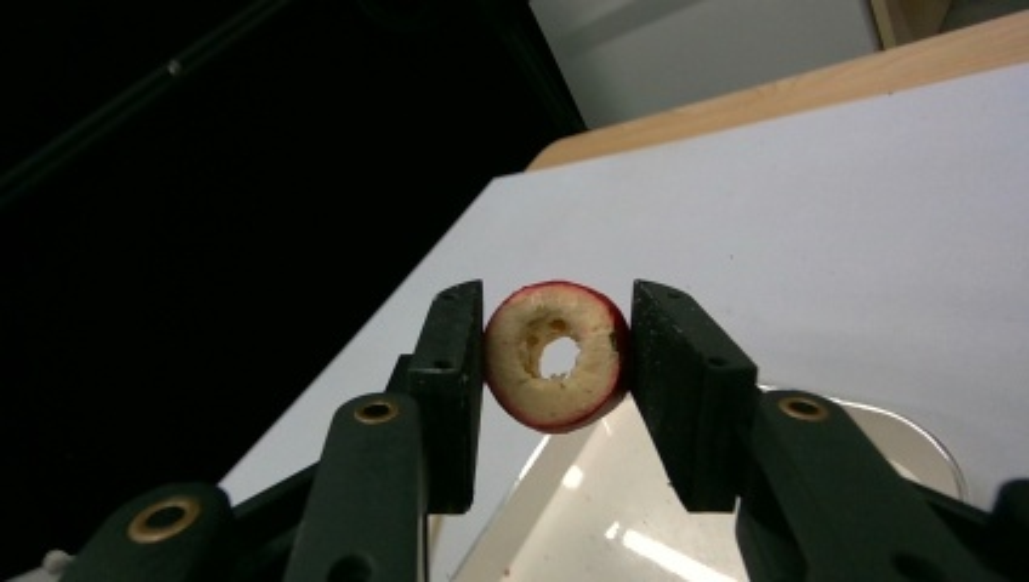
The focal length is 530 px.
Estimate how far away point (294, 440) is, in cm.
44.9
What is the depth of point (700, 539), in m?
0.188
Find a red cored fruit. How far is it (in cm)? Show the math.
Location: (554, 309)
Edge pixels: (556, 282), (556, 432)
Span in the image = 432 - 282 = 150 px
Actual span ≈ 2.6 cm
Distance from the camera = focal length * actual span / span in the image = 530 * 2.6 / 150 = 9.2 cm
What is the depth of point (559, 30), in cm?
157.9
